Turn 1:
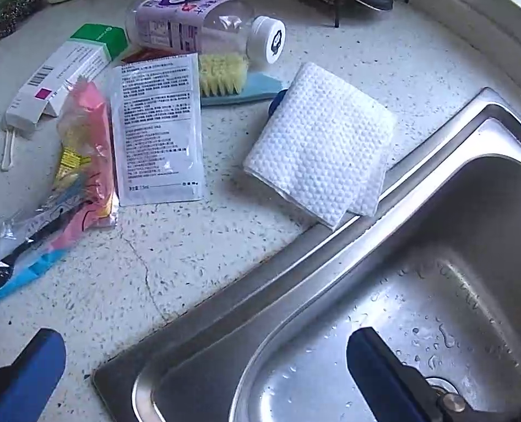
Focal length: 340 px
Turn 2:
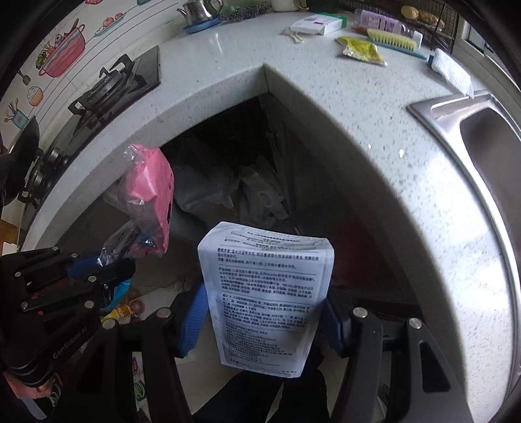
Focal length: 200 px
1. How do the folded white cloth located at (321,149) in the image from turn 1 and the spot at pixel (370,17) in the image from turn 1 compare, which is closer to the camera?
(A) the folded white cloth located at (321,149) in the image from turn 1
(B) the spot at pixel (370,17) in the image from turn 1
A
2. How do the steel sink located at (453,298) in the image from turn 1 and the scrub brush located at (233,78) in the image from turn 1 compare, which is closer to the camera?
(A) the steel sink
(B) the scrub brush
B
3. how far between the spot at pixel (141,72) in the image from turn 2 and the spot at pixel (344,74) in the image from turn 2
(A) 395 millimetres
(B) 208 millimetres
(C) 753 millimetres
A
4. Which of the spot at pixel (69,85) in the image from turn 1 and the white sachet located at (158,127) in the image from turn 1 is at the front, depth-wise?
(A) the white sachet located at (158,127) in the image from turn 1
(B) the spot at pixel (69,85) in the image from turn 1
A
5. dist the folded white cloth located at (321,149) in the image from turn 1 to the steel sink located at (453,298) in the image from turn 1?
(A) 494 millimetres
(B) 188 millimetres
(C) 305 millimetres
C
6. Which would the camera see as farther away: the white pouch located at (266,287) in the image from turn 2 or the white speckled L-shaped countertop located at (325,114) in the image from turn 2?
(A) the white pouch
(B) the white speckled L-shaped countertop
B
